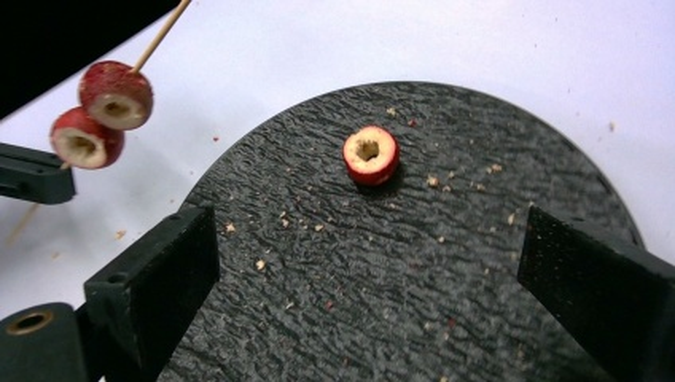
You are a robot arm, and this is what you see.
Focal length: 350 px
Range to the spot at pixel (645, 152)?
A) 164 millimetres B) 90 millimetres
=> A)
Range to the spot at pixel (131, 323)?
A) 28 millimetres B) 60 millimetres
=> B)
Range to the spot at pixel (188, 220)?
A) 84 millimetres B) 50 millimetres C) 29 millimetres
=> A)
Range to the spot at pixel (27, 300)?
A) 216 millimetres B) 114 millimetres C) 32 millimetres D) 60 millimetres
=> A)
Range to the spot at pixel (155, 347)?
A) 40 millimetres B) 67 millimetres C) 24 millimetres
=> B)
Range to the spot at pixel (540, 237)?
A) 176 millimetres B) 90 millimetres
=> B)
